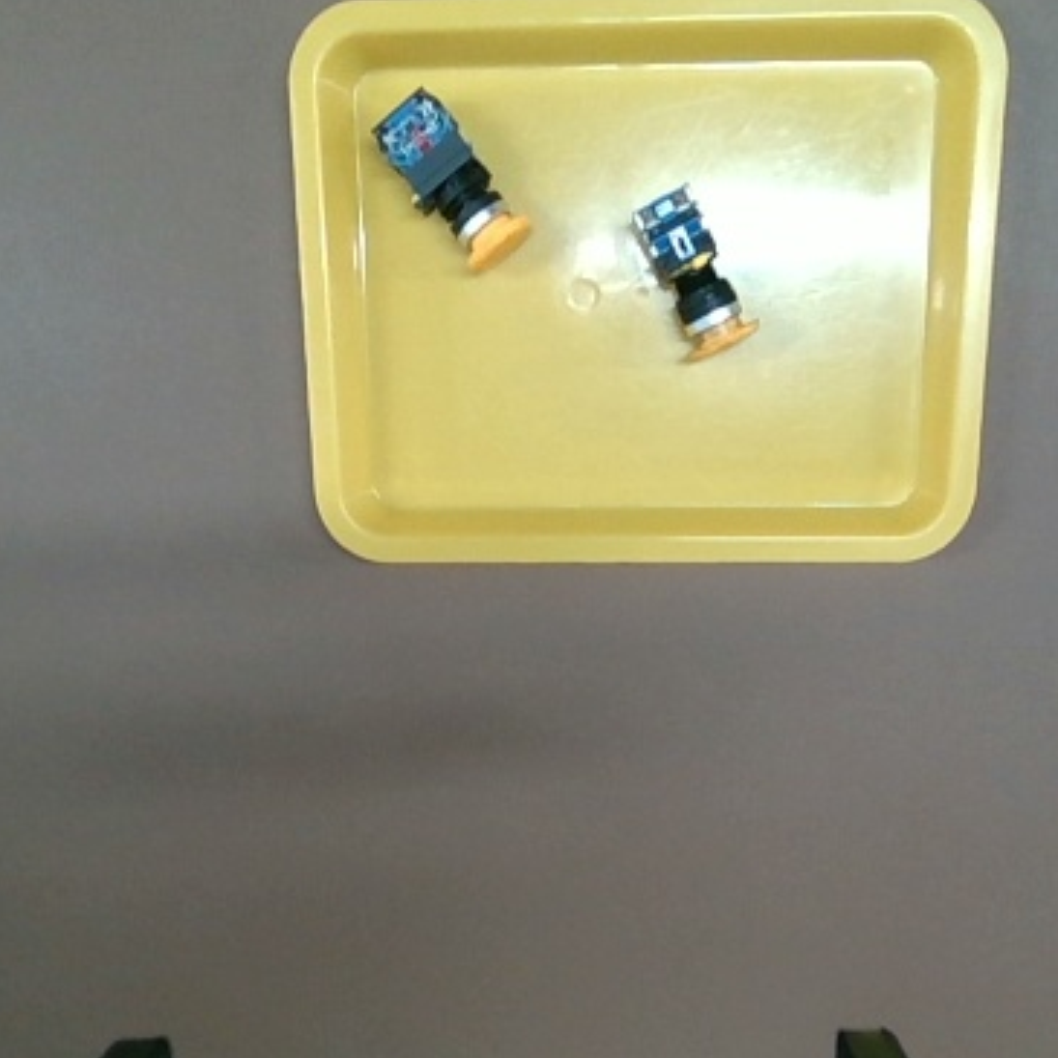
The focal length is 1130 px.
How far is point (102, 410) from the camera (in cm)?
59.3
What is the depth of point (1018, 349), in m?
0.560
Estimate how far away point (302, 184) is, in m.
0.537
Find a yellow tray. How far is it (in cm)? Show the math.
Location: (517, 439)
Opposite edges: (301, 277), (994, 273)
Apparent span = √((994 − 301)² + (277 − 273)²) = 693 px
Actual span ≈ 33.4 cm
Depth = focal length × actual span ÷ apparent span = 1130 × 33.4 ÷ 693 = 54.5 cm
